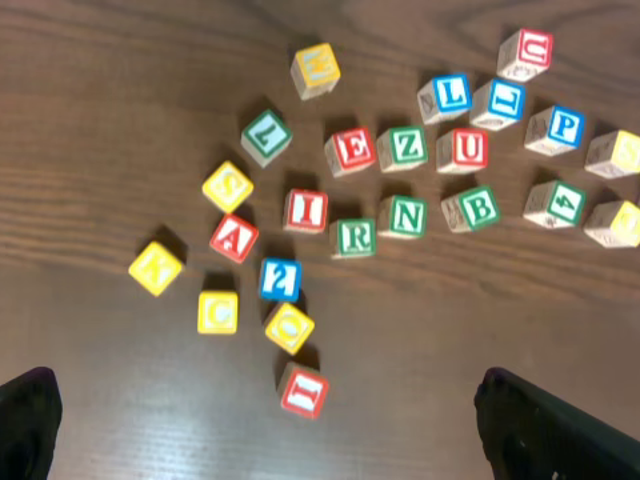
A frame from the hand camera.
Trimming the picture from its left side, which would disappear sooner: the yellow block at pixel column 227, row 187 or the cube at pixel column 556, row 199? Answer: the yellow block
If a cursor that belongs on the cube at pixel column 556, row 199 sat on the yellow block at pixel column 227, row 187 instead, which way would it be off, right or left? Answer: left
